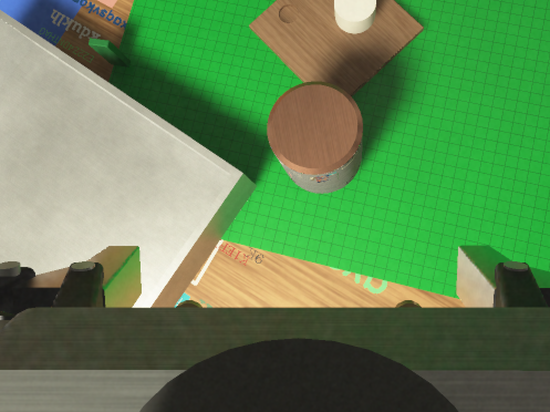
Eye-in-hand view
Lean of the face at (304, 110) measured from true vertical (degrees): 90 degrees
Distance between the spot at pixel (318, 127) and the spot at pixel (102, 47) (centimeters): 23.2 centimeters
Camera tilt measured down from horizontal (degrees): 80 degrees
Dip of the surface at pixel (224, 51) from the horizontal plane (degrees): 0 degrees
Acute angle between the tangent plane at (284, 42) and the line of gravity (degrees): 90 degrees
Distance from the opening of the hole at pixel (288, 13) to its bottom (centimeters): 0.5 centimeters
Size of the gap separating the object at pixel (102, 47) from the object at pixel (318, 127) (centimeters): 17.8 centimeters
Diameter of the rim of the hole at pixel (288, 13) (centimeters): 2.0 centimeters
